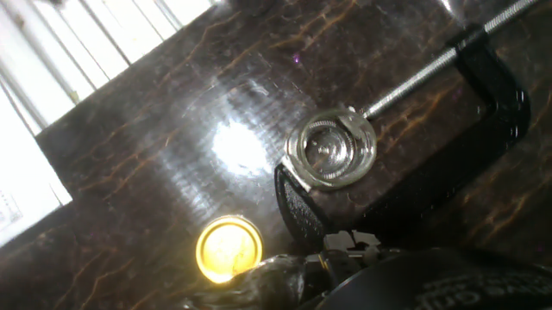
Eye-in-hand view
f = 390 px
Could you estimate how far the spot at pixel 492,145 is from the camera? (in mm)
426 mm.

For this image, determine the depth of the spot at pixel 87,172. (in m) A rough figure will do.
0.42 m.

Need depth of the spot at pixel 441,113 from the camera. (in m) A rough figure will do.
0.43 m.

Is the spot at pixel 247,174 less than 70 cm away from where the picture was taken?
Yes.

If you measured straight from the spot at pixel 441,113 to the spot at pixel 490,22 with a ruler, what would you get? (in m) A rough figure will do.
0.12 m.

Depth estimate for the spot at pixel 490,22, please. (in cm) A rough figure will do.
44 cm.

